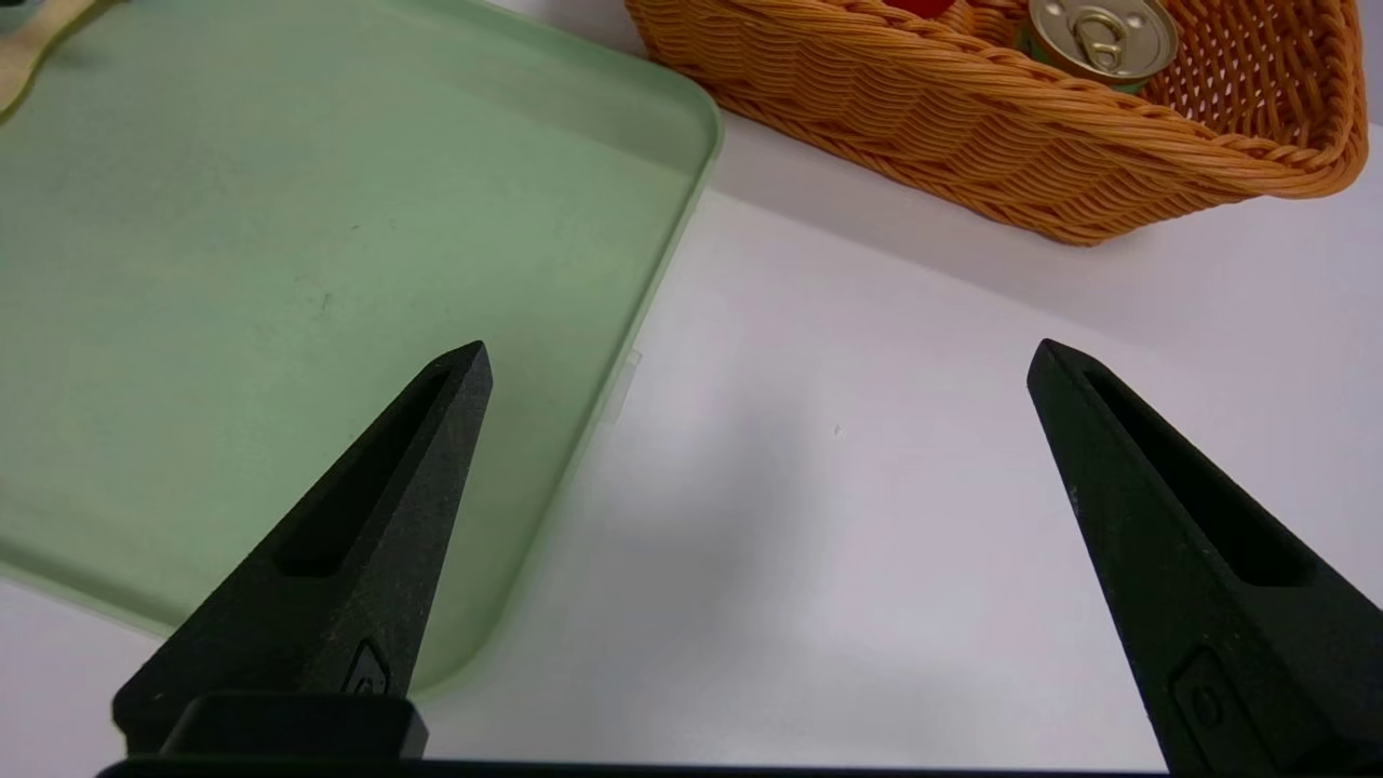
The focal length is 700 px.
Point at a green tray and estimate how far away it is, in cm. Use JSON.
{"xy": [333, 187], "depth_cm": 27.1}
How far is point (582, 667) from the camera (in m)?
0.213
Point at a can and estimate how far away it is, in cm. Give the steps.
Position in the image: (1106, 39)
Opposite edges: (1019, 47), (1178, 47)
Span in the image = 1178 - 1019 = 159 px
Physical span: about 6.7 cm
Distance from the camera = focal length * physical span / span in the image = 700 * 6.7 / 159 = 29.5 cm
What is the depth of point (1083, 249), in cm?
31.6
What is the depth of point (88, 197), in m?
0.254
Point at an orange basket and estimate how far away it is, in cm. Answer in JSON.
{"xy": [1083, 160], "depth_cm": 25.3}
